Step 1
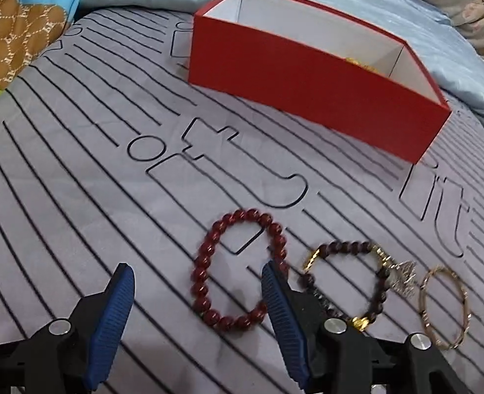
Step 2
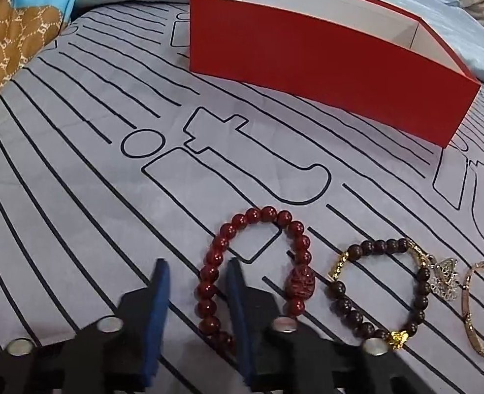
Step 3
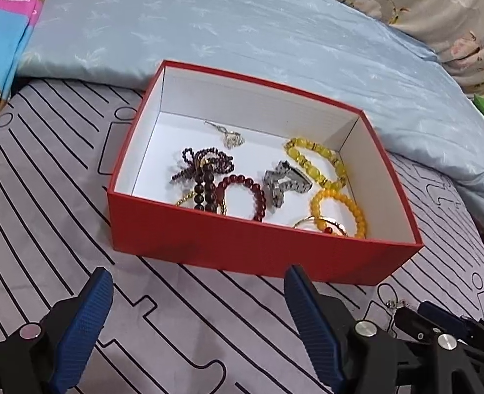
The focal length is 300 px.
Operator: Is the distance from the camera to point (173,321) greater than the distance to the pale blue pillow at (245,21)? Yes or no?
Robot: No
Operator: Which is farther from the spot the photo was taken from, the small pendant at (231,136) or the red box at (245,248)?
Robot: The small pendant
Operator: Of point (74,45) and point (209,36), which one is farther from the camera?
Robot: Point (209,36)
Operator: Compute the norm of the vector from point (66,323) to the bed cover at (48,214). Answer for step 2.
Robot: 0.059m
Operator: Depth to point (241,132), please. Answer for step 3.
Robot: 0.331m
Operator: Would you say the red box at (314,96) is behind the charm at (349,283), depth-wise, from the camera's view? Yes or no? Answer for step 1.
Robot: Yes
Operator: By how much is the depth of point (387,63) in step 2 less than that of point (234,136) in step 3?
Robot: 0.144m
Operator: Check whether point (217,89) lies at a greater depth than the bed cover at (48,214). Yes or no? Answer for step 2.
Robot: Yes
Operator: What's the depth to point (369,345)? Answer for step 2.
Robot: 0.070m
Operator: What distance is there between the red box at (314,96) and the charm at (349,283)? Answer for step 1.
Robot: 0.147m
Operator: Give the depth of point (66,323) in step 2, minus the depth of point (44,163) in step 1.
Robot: -0.063m
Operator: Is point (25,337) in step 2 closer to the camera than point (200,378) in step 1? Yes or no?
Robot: Yes
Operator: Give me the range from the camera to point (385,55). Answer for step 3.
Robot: 0.713m
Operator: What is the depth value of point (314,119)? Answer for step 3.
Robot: 0.328m
